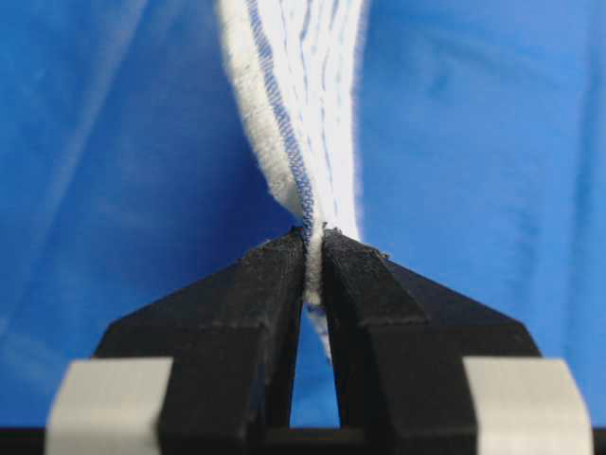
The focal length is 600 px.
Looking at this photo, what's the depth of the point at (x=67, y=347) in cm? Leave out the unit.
30.5
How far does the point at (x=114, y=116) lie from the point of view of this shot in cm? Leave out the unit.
34.5
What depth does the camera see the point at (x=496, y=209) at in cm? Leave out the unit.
34.7
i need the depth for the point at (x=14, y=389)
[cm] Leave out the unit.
29.7
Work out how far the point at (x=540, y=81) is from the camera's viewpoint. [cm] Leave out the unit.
37.4
